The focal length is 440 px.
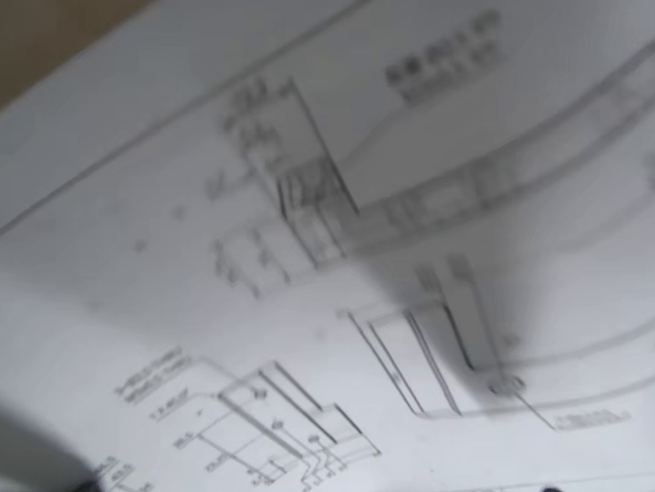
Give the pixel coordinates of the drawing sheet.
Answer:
[400,224]

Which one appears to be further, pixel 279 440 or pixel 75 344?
pixel 279 440

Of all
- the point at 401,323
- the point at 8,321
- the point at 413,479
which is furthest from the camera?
the point at 413,479

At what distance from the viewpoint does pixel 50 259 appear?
73 mm

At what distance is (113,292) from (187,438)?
3.7cm

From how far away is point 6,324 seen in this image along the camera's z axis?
71mm

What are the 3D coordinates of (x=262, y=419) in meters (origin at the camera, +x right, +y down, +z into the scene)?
(-0.015, 0.039, 0.102)

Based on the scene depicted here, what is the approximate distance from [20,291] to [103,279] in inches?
0.48

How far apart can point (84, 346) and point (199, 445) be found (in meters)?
0.036

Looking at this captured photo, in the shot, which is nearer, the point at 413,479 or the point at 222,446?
the point at 222,446

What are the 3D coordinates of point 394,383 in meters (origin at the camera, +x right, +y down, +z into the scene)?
(0.016, 0.032, 0.105)

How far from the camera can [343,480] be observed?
4.88 inches

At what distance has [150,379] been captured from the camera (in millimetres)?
87

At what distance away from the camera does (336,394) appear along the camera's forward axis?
0.105m

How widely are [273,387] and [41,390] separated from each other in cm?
4.5

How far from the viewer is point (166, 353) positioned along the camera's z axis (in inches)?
3.42

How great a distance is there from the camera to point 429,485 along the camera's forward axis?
0.135 meters

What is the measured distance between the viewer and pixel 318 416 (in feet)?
0.351
